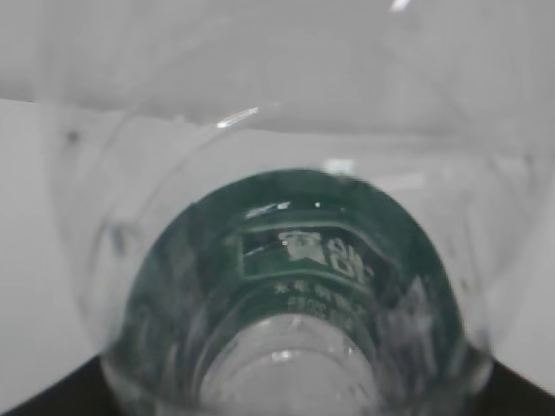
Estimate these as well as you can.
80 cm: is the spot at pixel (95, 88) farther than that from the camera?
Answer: no
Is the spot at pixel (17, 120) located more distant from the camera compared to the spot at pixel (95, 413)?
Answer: yes
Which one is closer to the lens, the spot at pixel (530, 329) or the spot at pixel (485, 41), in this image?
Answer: The spot at pixel (530, 329) is the nearer one.
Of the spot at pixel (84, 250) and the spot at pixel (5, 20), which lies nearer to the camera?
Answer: The spot at pixel (84, 250) is the nearer one.
